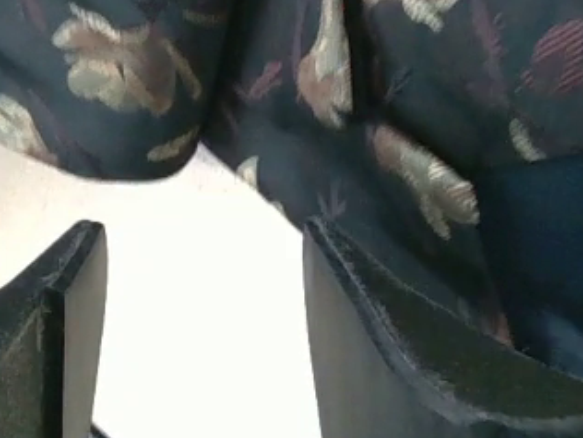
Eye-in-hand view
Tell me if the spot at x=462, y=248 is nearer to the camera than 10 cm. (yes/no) no
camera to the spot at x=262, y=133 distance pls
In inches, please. 6.9 in
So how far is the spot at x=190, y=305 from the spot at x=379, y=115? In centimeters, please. 9.5 cm
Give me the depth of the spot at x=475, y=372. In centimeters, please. 8.1 cm
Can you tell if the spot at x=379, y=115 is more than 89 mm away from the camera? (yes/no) yes
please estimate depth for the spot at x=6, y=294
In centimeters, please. 10.4 cm
